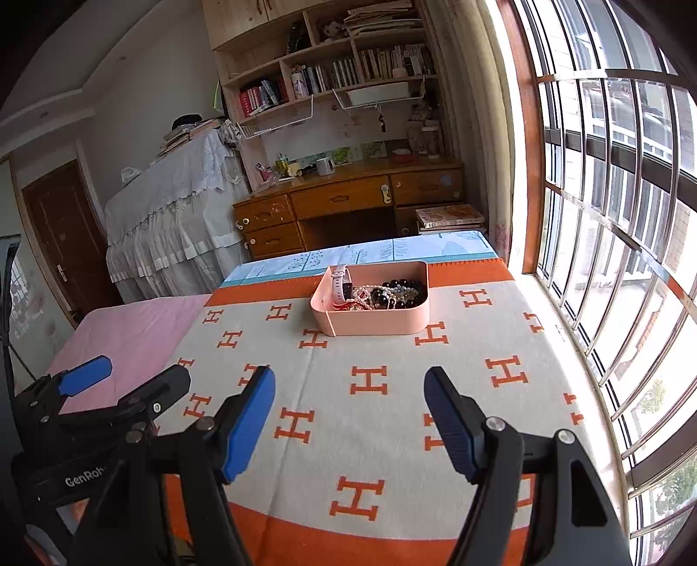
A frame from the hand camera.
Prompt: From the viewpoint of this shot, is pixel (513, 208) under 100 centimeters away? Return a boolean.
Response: True

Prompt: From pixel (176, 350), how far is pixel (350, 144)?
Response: About 1548 millimeters apart.

